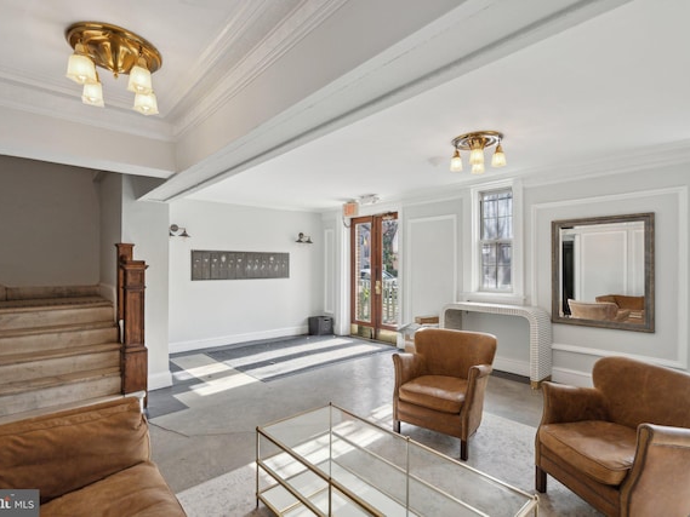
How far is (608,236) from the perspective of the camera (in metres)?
3.89

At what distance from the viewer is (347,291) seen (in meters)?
7.00

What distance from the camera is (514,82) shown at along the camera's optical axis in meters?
2.20

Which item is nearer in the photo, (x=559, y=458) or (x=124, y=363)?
(x=559, y=458)

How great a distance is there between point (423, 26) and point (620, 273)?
12.9 ft

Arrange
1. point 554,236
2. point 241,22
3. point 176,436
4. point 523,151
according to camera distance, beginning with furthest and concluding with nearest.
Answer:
1. point 554,236
2. point 523,151
3. point 176,436
4. point 241,22

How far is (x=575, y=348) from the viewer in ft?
13.5

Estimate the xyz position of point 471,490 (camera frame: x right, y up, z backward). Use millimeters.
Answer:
(757, -1399, -2205)

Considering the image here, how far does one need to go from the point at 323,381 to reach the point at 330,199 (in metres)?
3.06

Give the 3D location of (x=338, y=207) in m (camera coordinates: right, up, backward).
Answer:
(-0.11, 0.96, -6.92)

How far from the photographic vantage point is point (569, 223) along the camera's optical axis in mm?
4122

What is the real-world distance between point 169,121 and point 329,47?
6.22 ft

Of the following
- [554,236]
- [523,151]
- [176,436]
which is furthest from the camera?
[554,236]

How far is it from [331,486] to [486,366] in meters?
1.62

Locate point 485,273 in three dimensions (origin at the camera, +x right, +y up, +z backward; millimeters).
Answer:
(1886, -196, -4924)

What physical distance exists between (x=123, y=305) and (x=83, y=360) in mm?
582

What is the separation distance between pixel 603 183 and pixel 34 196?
6.68 meters

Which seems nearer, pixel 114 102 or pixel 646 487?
pixel 646 487

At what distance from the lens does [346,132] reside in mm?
3026

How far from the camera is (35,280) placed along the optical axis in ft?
15.1

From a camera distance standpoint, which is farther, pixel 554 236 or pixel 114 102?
pixel 554 236

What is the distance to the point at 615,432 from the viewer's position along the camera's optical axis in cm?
213

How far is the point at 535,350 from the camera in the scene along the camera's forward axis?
4081mm
